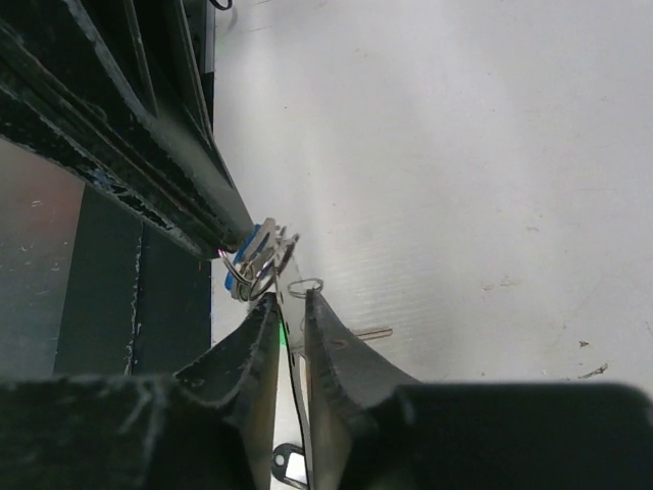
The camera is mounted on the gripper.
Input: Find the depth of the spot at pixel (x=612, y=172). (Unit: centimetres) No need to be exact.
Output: about 31cm
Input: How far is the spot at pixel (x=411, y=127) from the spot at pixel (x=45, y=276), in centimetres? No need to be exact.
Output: about 33cm
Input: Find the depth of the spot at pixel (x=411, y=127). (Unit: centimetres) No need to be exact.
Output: about 35cm
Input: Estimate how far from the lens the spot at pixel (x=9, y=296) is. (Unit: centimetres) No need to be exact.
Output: about 35cm
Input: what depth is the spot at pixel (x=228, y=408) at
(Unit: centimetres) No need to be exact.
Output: about 6cm
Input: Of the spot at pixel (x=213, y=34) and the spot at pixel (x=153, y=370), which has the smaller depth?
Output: the spot at pixel (x=153, y=370)
